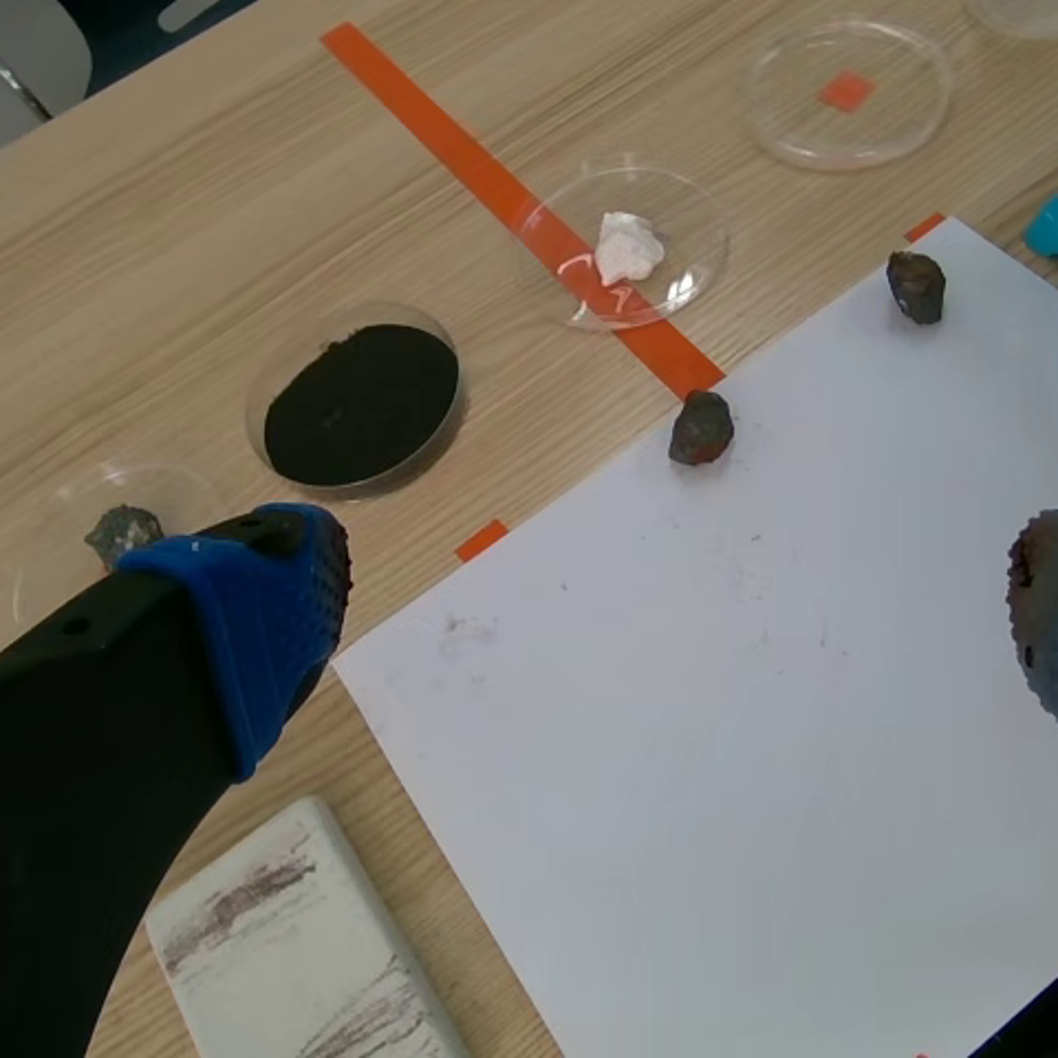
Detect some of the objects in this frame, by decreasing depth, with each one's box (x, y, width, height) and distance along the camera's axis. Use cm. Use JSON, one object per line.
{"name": "petri dish", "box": [743, 18, 209, 152], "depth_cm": 38.9}
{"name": "petri dish", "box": [516, 161, 214, 170], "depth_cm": 37.6}
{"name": "black powder", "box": [264, 324, 194, 163], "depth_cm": 35.1}
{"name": "petri dish", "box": [245, 302, 218, 198], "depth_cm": 35.1}
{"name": "white rock", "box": [595, 212, 71, 75], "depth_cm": 35.0}
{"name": "orange tape strip", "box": [322, 22, 403, 377], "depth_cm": 34.3}
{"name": "petri dish", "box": [11, 463, 218, 163], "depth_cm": 34.3}
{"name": "dark brown rock", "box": [84, 505, 81, 64], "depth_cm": 33.5}
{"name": "orange tape strip", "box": [456, 520, 51, 42], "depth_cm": 31.8}
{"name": "dark brown rock", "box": [886, 251, 60, 73], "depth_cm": 31.3}
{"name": "dark brown rock", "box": [668, 390, 66, 75], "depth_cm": 30.1}

